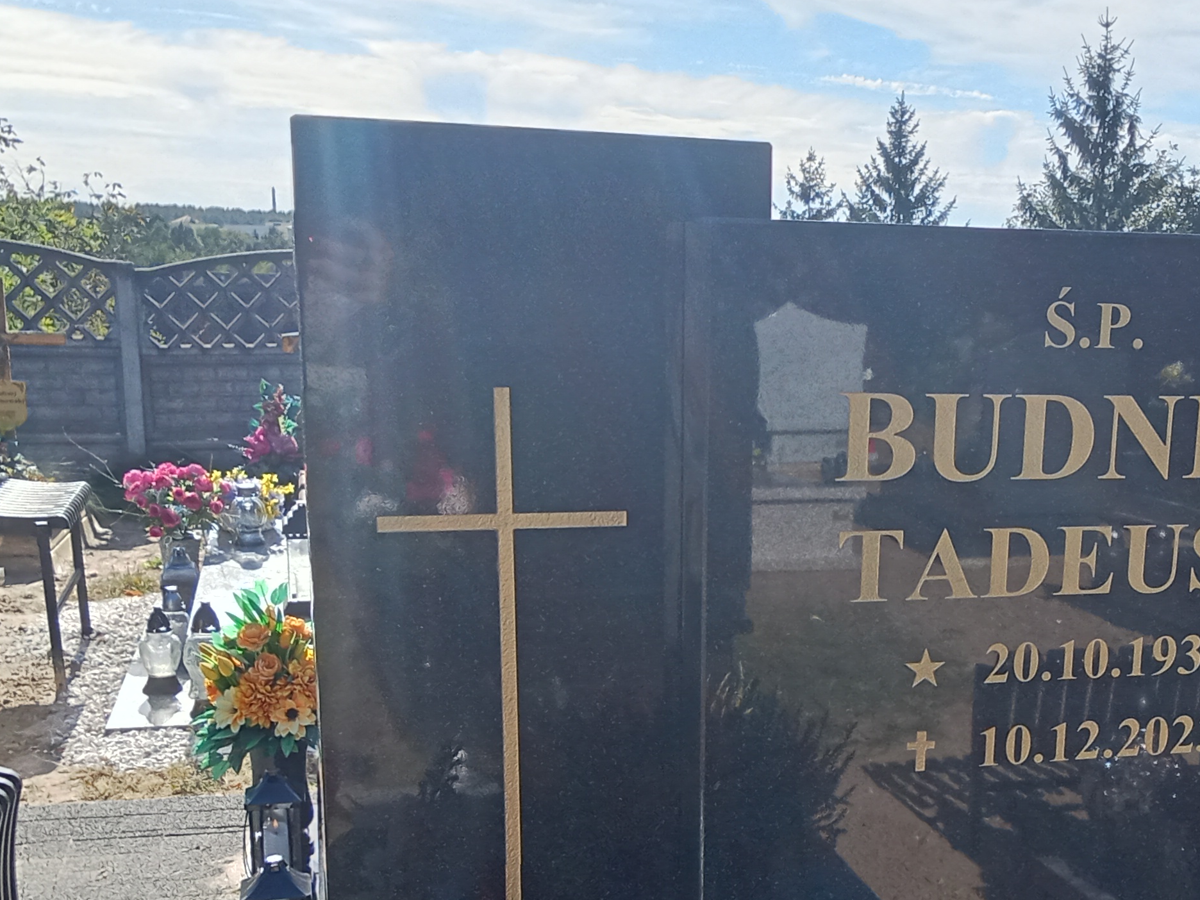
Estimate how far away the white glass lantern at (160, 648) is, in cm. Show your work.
Edge pixels: (159, 608), (159, 698)
Actual size ≈ 24.7 cm
Size in pixels = 698 - 608 = 90 px
Focal length ≈ 1630 px
Distance from the camera = focal length · actual size / size in pixels = 1630 · 24.7 / 90 = 447.3 cm
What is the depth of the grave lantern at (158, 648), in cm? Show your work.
Edge pixels: (160, 608), (160, 697)
Actual size ≈ 24.7 cm
Size in pixels = 697 - 608 = 89 px
Distance from the camera = focal length · actual size / size in pixels = 1630 · 24.7 / 89 = 452.4 cm
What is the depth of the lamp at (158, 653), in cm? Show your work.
Edge pixels: (159, 608), (159, 698)
Actual size ≈ 24.8 cm
Size in pixels = 698 - 608 = 90 px
Distance from the camera = focal length · actual size / size in pixels = 1630 · 24.8 / 90 = 449.2 cm
